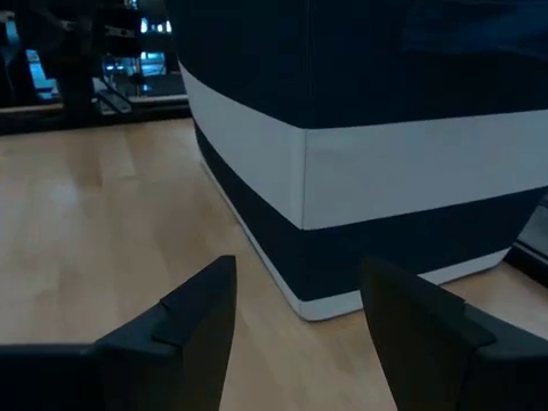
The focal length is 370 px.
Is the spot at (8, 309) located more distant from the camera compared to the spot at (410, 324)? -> Yes
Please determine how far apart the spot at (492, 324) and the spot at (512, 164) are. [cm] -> Around 24.1 centimetres, point to point.
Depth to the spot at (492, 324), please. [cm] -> 6.6 centimetres.
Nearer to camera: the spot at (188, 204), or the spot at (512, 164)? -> It's the spot at (512, 164).
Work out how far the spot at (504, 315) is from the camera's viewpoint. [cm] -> Roughly 29.4 centimetres.
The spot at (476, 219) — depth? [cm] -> Looks like 28.5 centimetres.
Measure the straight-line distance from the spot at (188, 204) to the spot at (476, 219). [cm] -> Close to 28.7 centimetres.
